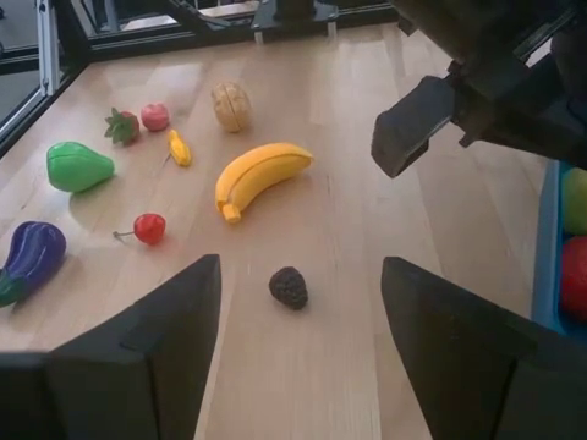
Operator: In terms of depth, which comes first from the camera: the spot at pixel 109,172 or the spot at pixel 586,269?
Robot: The spot at pixel 586,269 sits closer.
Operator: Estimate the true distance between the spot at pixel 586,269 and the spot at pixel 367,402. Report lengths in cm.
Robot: Around 13.5 cm, point to point.
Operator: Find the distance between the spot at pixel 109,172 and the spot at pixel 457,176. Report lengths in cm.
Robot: I'd say 32.5 cm.
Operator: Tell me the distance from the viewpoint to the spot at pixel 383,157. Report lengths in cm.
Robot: I'd say 20.1 cm.
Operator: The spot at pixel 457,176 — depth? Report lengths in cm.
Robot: 33.8 cm or so.
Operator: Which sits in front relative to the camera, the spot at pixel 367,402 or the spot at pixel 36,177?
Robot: Looks like the spot at pixel 367,402.
